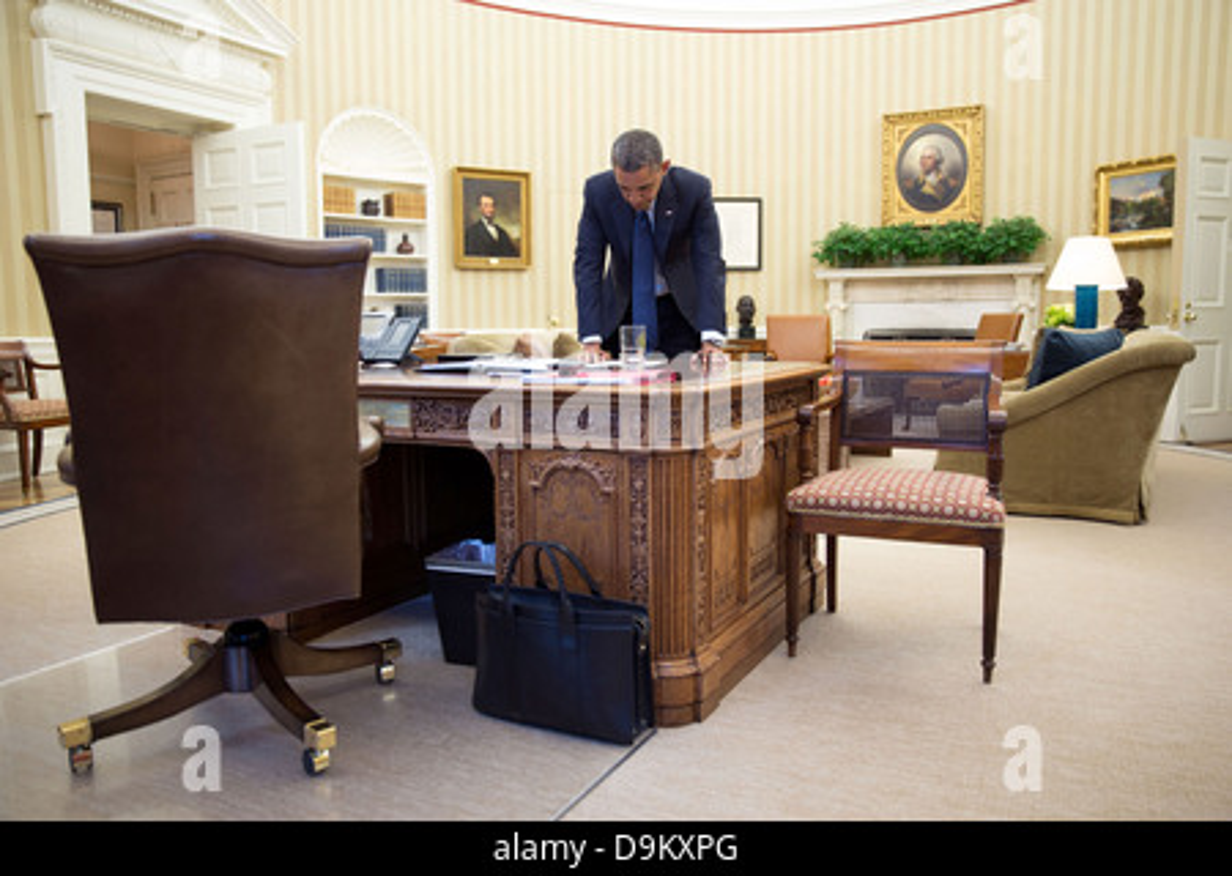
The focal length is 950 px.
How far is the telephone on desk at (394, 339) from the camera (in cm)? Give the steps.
Edge pixels: (360, 339), (417, 339)
Physical size ≈ 20.7 cm
Apparent size = 417 − 360 = 57 px
Distance from the camera = focal length × physical size ÷ apparent size = 950 × 20.7 ÷ 57 = 345.0 cm
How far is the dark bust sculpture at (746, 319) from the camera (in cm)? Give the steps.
Edge pixels: (746, 295), (746, 339)
Physical size ≈ 37.9 cm
Apparent size = 339 − 295 = 44 px
Distance from the camera = focal length × physical size ÷ apparent size = 950 × 37.9 ÷ 44 = 818.3 cm
